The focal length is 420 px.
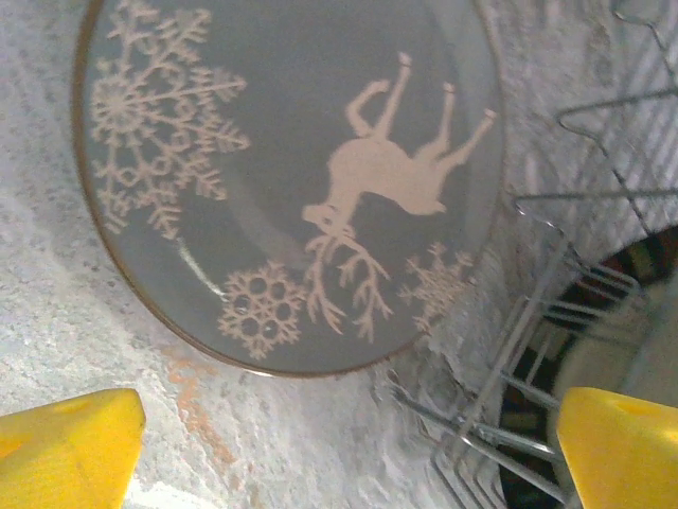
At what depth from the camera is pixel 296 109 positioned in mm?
185

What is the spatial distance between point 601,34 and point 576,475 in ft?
1.161

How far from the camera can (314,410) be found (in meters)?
0.229

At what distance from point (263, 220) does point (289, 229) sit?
14 mm

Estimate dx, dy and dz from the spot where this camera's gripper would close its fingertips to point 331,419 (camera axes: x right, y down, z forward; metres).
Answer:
(-0.009, 0.058, 0.143)

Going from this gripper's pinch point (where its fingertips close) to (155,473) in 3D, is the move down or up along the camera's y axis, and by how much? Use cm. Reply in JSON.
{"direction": "down", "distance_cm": 6.4}

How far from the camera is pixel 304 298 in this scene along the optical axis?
0.656 ft

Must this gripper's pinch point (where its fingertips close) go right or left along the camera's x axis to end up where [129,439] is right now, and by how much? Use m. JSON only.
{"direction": "left", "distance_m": 0.048}

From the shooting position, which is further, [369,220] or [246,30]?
[369,220]

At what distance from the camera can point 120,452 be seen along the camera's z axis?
86 mm

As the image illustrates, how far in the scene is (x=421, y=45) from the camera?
213 millimetres

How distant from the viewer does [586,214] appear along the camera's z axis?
351mm

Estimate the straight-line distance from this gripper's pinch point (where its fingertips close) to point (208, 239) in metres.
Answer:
0.105

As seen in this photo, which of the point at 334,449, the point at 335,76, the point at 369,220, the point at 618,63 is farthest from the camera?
the point at 618,63

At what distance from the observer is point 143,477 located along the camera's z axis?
0.601 ft

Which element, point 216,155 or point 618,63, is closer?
point 216,155

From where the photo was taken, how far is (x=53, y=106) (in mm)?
145

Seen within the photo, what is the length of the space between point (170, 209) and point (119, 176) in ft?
0.071

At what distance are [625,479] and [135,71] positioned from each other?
17.5 cm

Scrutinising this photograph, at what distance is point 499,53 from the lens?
0.263 m

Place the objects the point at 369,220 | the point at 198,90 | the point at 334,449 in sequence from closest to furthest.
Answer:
1. the point at 198,90
2. the point at 369,220
3. the point at 334,449

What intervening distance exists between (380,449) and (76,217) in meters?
0.213

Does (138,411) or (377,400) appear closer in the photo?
(138,411)

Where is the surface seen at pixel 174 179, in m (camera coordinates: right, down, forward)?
(-0.065, -0.029, 0.159)

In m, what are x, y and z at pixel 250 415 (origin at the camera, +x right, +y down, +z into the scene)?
(-0.047, 0.080, 0.208)

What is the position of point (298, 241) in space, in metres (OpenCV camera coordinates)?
(-0.022, -0.007, 0.196)

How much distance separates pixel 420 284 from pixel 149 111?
0.157 metres
